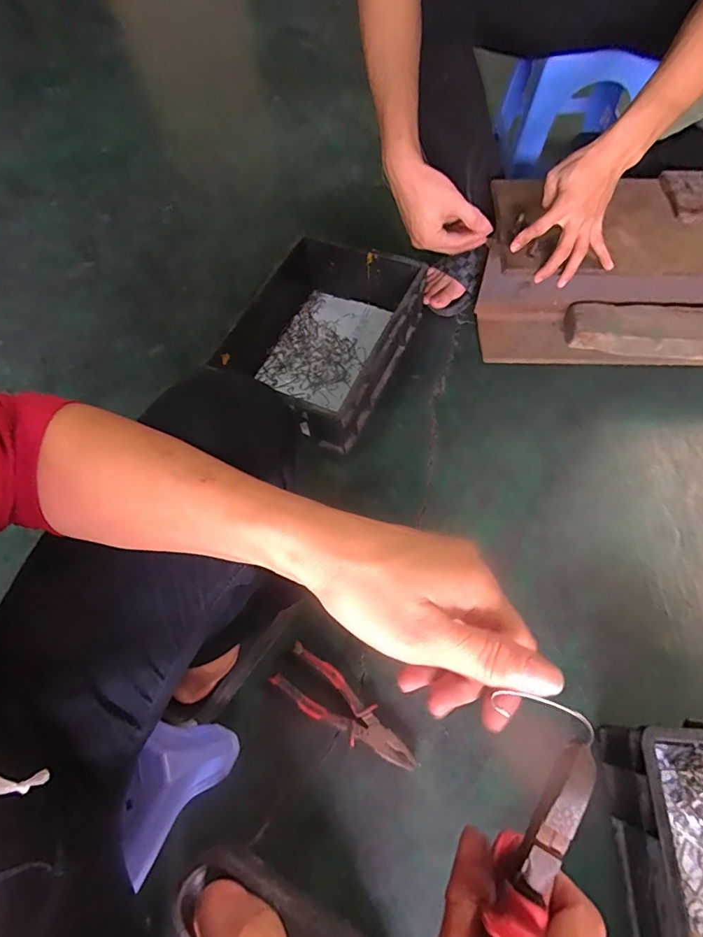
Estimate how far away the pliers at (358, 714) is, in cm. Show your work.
Opposite edges: (280, 672), (400, 768)
True span across the view: about 19.4 cm
Apparent span = sqrt((400 - 280)^2 + (768 - 672)^2) = 154 px
Focal length: about 460 px
Depth = focal length * true span / apparent span = 460 * 19.4 / 154 = 57.9 cm
